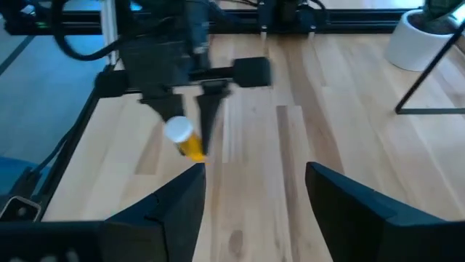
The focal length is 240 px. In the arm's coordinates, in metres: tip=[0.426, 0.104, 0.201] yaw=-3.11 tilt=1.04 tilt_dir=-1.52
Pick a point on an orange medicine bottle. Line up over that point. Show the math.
Orange medicine bottle: pixel (190, 145)
Going straight down, the gripper lands at: (251, 259)
Offset right in the image ≈ -0.065 m
Offset up in the image ≈ 0.094 m
Image right, in the arm's axes = (cos(yaw), sin(yaw)) = (cos(-3.11), sin(-3.11)) = (-1.000, -0.032)
Image up, in the arm's axes = (-sin(yaw), cos(yaw)) = (0.032, -1.000)
Move = offset right × image right + offset up × image up = -0.065 × (-1.000, -0.032) + 0.094 × (0.032, -1.000) = (0.068, -0.092) m
New position = tip + move = (0.426, 0.104) + (0.068, -0.092) = (0.494, 0.012) m
Distance to move = √(0.068² + (-0.092)²) = 0.114 m
Lined up to begin with (within 0.02 m)? 0.114 ≥ 0.02, so no
